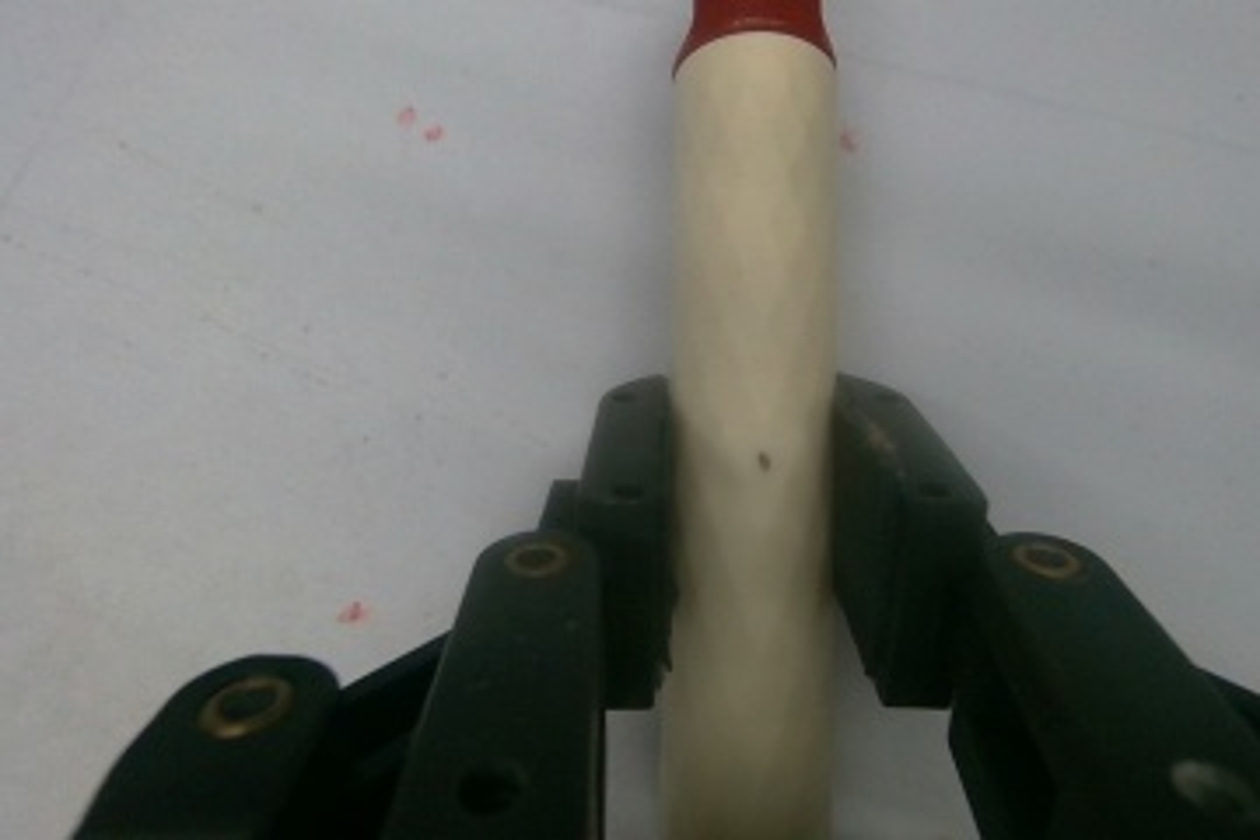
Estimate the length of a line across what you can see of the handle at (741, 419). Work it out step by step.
True size: about 1.7 cm
Edges: (676, 419), (827, 420)
Apparent size = sqrt((827 - 676)^2 + (420 - 419)^2) = 151 px
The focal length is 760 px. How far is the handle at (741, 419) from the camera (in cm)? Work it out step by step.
Depth = focal length * true size / apparent size = 760 * 1.7 / 151 = 8.6 cm
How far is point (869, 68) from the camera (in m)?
0.132
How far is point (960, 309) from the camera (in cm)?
12.1
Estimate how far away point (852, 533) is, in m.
0.083
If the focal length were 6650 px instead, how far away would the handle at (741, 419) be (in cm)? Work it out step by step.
Depth = focal length * true size / apparent size = 6650 * 1.7 / 151 = 74.9 cm
